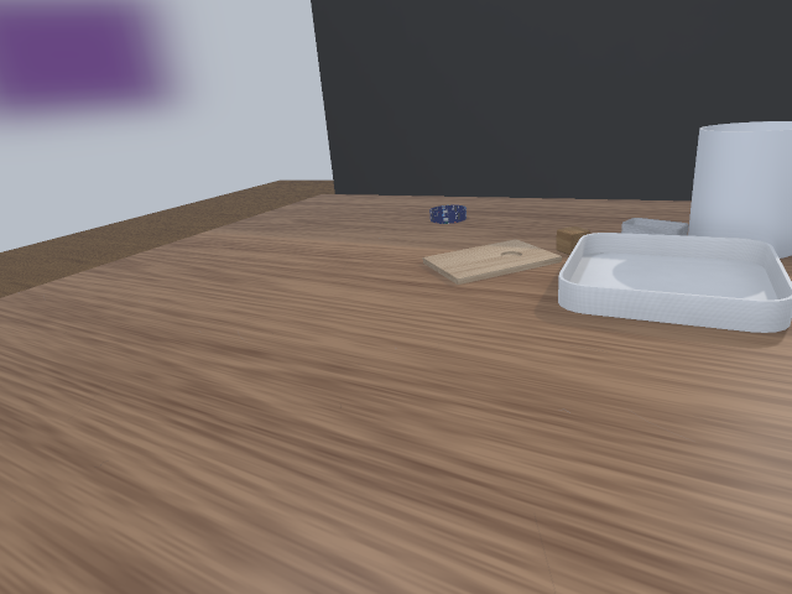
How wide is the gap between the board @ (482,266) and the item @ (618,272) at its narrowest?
0.020 m
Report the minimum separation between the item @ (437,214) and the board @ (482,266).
0.182 m
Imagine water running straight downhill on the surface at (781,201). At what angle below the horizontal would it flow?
89 degrees
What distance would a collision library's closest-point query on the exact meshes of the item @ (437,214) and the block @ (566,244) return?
0.245 m
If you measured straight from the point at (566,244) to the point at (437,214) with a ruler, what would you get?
0.289 m
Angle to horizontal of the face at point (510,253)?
1 degree
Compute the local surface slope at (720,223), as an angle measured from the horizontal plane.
89 degrees
